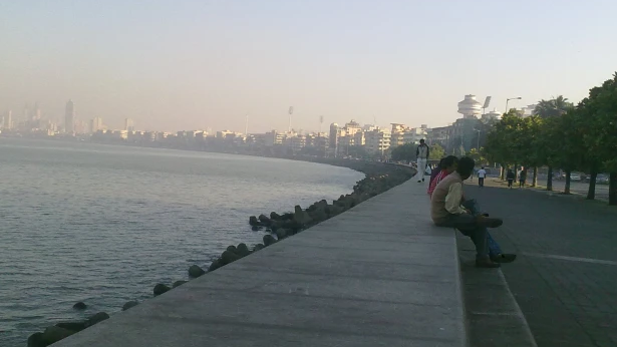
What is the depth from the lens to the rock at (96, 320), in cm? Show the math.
Edges: (85, 323), (107, 313)
Real size across the line of sight ≈ 31.6 cm
Size in the image = √((107 − 85)² + (323 − 313)²) = 24 px
Focal length ≈ 660 px
Depth = focal length × real size ÷ size in the image = 660 × 31.6 ÷ 24 = 869.0 cm
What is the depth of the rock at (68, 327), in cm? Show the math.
Edges: (55, 326), (84, 326)
Real size across the line of sight ≈ 35.5 cm
Size in the image = 84 − 55 = 29 px
Depth = focal length × real size ÷ size in the image = 660 × 35.5 ÷ 29 = 807.9 cm
